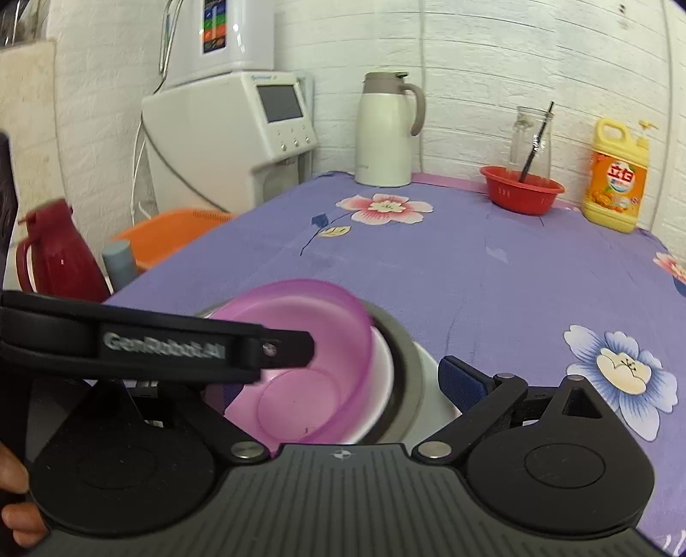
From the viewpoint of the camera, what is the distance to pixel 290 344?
9.8 cm

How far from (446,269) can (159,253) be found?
0.70 meters

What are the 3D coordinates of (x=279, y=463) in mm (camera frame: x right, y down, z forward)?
(-12, 35, 52)

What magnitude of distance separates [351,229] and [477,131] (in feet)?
1.51

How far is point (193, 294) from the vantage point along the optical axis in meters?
0.31

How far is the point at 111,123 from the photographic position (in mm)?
671

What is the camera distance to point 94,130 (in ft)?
2.06

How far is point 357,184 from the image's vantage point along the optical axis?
67.7 centimetres

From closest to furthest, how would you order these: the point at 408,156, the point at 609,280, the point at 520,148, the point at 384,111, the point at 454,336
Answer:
the point at 454,336, the point at 609,280, the point at 520,148, the point at 384,111, the point at 408,156

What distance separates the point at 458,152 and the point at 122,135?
3.136 feet

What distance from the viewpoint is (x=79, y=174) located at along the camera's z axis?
62.9 cm

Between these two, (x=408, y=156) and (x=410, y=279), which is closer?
(x=410, y=279)

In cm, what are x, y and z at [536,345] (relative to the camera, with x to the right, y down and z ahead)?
(16.9, 5.8, 24.0)

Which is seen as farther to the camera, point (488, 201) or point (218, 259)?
point (488, 201)

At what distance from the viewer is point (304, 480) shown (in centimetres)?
4.8

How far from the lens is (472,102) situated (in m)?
0.62

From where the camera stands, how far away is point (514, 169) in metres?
0.55

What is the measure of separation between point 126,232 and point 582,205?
1074mm

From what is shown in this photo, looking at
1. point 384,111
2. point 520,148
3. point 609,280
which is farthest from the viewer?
point 384,111

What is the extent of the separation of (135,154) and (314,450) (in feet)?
3.49

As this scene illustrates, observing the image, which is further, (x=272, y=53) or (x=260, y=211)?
(x=272, y=53)

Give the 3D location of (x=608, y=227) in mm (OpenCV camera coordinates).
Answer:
(580, -114, 518)

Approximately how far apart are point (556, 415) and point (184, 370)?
0.09 metres
